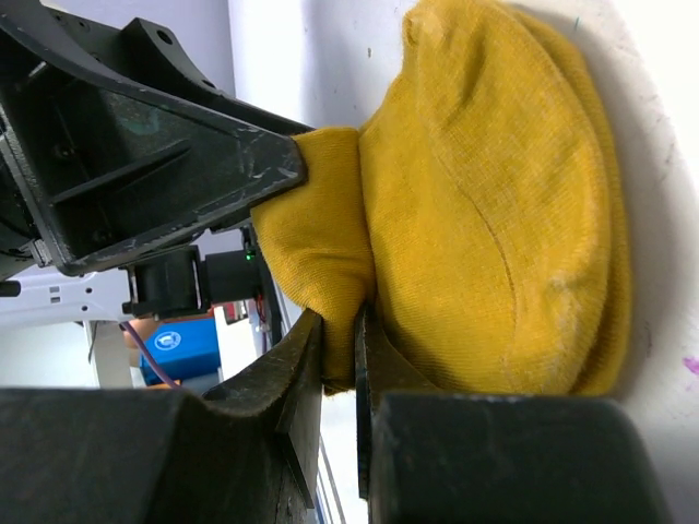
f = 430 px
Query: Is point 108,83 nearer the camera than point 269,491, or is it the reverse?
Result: Point 269,491
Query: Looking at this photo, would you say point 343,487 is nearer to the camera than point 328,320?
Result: Nope
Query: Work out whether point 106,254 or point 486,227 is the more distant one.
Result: Point 106,254
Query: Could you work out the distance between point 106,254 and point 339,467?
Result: 0.210m
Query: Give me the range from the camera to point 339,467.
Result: 0.281m
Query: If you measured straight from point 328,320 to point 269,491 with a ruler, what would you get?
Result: 0.067m
